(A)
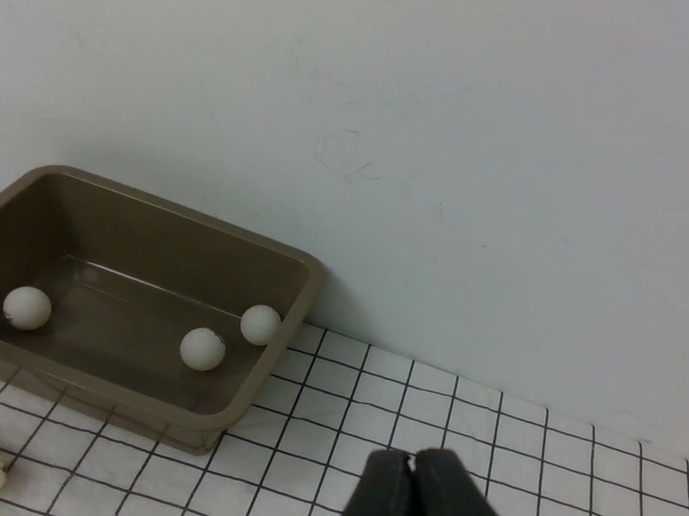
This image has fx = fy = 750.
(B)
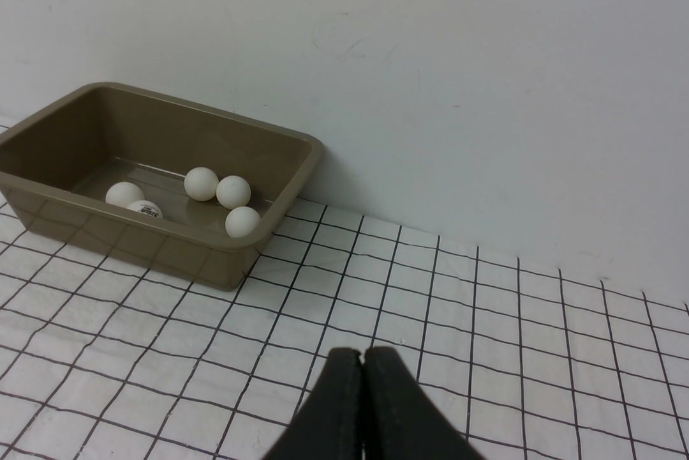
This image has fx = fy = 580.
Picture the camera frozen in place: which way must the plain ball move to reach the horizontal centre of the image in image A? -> right
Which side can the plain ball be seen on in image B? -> left
